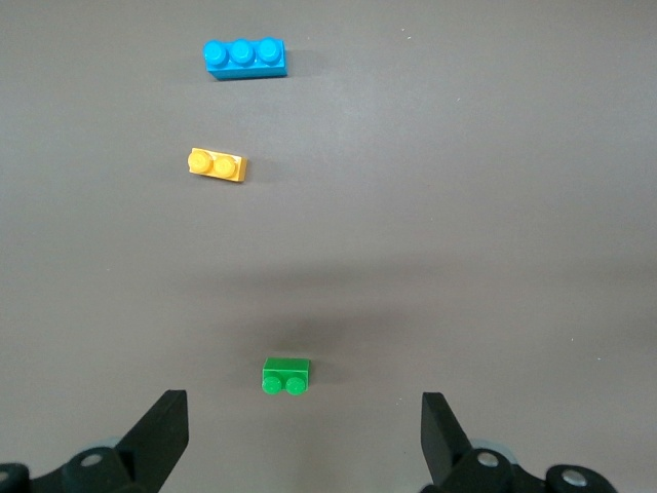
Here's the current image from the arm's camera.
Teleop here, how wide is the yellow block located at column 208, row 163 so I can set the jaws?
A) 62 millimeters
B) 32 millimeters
B
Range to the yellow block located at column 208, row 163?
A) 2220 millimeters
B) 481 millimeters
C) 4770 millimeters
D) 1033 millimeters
B
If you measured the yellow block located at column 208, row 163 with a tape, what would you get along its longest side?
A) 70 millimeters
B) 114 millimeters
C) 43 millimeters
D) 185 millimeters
A
